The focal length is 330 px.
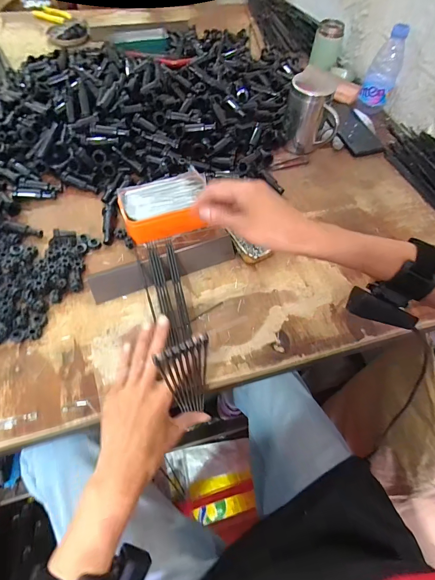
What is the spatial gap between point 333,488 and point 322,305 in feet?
0.924

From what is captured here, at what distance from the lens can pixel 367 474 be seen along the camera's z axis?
1.783ft

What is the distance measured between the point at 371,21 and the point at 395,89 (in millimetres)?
179

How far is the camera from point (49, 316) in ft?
1.456

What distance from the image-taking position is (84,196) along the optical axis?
1.898 feet

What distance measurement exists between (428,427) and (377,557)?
0.234 m

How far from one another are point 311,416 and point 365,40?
0.879m

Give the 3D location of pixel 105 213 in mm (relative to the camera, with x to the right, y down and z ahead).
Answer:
(-183, -125, 531)

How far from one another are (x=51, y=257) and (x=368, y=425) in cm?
76.4

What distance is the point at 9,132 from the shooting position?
1.931ft

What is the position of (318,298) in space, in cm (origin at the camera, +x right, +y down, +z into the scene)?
(15.2, 1.3, 49.3)

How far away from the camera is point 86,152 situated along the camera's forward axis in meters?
0.567

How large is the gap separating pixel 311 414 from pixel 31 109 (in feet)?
2.522

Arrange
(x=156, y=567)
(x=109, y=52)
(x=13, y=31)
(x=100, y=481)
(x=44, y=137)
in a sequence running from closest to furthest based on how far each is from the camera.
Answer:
(x=100, y=481)
(x=156, y=567)
(x=44, y=137)
(x=109, y=52)
(x=13, y=31)

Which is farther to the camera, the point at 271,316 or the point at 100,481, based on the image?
the point at 271,316

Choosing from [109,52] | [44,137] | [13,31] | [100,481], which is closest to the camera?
[100,481]

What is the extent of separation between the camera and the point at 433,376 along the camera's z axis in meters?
0.556

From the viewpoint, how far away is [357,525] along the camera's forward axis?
453 millimetres

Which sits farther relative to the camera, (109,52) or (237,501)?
(237,501)

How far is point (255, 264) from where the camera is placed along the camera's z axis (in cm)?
51.8

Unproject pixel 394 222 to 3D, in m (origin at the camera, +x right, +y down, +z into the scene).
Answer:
(0.326, -0.125, 0.600)

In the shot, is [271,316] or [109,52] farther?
[109,52]

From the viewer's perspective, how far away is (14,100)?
2.175 feet
